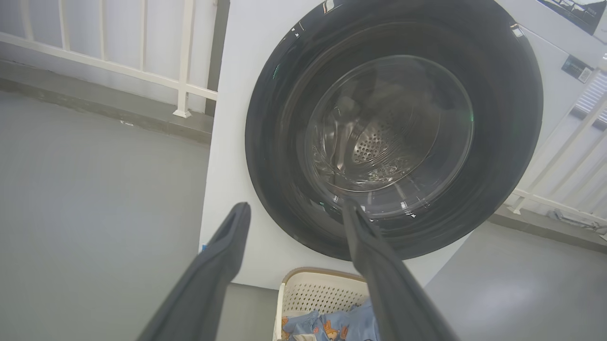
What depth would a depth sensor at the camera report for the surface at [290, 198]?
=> 41.4 centimeters
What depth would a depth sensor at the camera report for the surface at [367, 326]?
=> 41.8 centimeters
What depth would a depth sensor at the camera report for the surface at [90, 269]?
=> 49.0 centimeters
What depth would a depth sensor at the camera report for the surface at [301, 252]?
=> 50.4 centimeters
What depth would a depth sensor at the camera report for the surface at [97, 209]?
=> 62.2 centimeters
